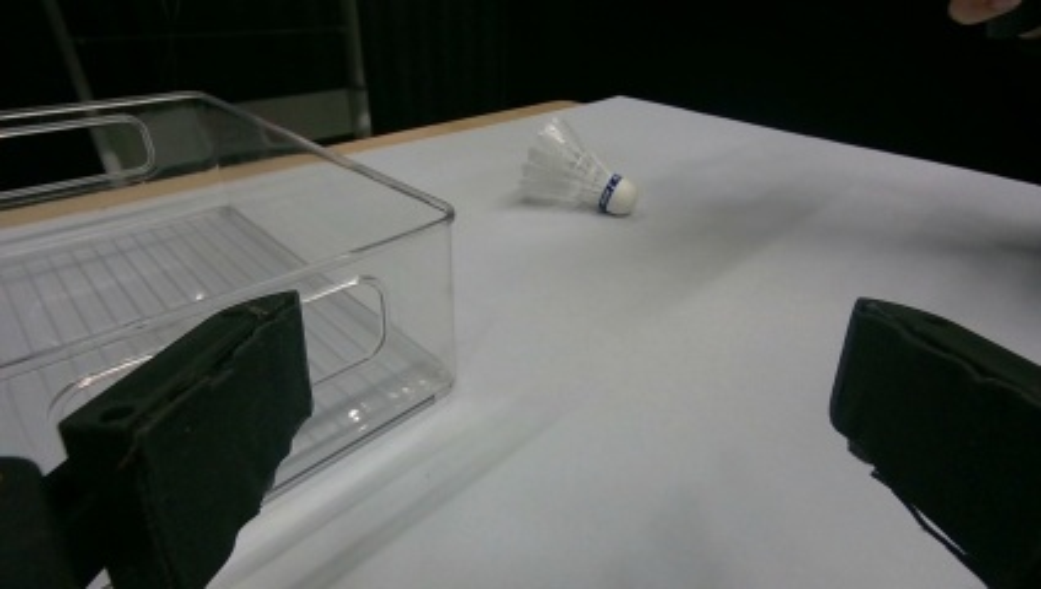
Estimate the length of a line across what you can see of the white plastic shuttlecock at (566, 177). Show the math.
Real size ≈ 6.7 cm
Endpoints: (534, 148), (605, 212)
Apparent size = √((605 - 534)² + (212 - 148)²) = 96 px
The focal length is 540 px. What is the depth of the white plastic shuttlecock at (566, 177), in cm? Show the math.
Distance = focal length × real size / apparent size = 540 × 6.7 / 96 = 37.7 cm
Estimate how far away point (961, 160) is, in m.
0.602
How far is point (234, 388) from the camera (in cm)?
7.0
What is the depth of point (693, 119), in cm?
63.4
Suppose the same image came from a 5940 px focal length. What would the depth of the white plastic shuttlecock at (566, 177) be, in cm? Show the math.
Distance = focal length × real size / apparent size = 5940 × 6.7 / 96 = 414.6 cm
